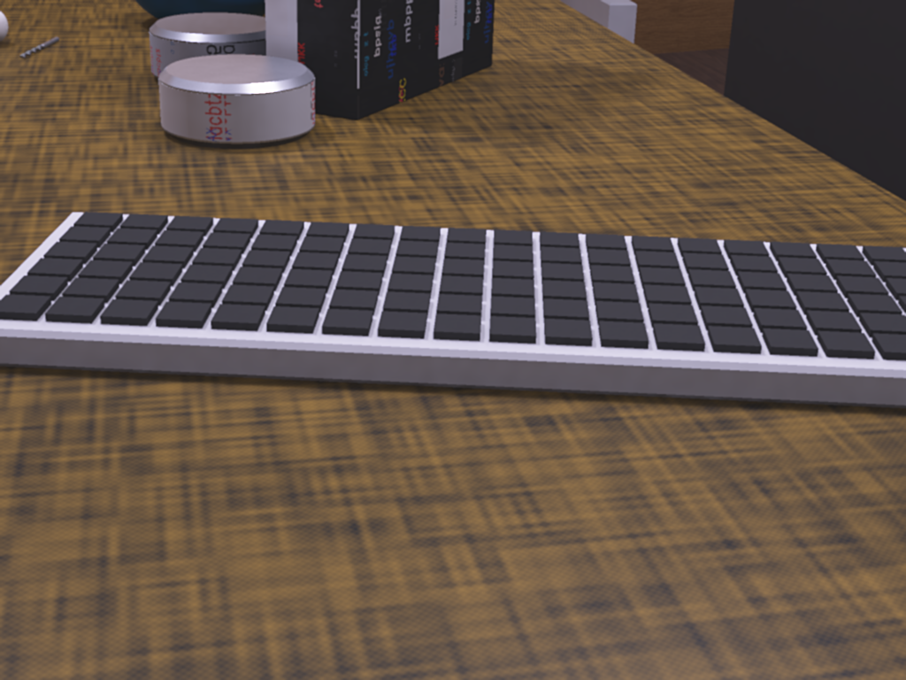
What distance separates the can at pixel (237, 101) from the camera?
Options: 1224 mm | 707 mm
Answer:
707 mm
Could you estimate how far point (845, 461) is from the camera?
Options: 585 mm | 209 mm | 415 mm | 295 mm
Answer:
415 mm
Identify whichever of point (533, 511) and point (159, 249) lies farther from the camera.
Options: point (159, 249) | point (533, 511)
Answer:
point (159, 249)
